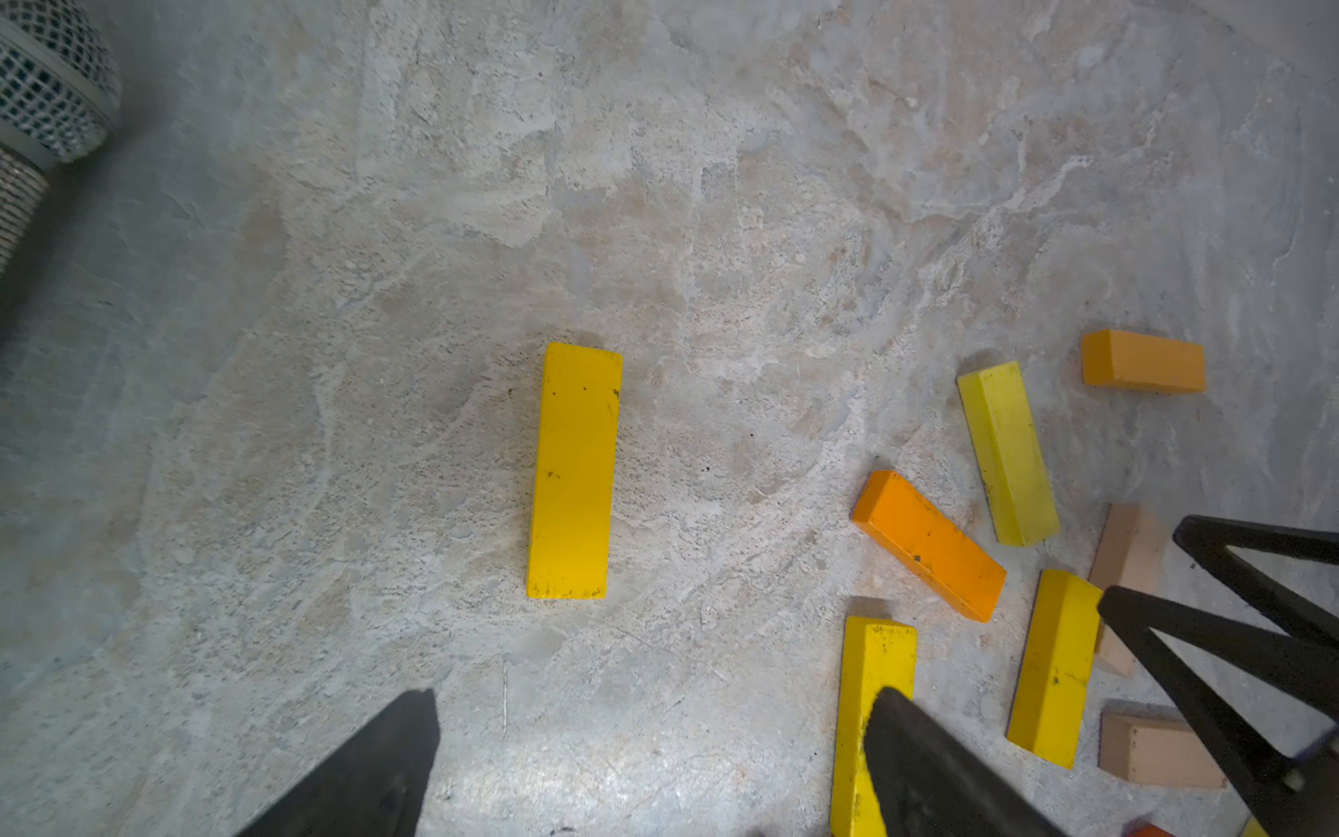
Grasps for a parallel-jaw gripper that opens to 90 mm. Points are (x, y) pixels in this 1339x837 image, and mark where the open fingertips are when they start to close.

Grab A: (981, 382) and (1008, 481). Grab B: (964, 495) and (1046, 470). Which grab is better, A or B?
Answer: B

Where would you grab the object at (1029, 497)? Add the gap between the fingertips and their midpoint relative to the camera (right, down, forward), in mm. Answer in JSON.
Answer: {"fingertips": [[948, 439], [1036, 420]], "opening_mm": 65, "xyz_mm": [184, -5, 250]}

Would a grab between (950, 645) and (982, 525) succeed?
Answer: Yes

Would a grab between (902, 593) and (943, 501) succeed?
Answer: Yes

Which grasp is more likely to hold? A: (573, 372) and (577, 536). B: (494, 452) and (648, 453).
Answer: B

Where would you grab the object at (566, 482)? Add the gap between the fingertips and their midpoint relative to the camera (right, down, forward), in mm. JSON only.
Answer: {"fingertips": [[504, 464], [634, 475]], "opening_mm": 51, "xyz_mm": [-31, 11, 183]}

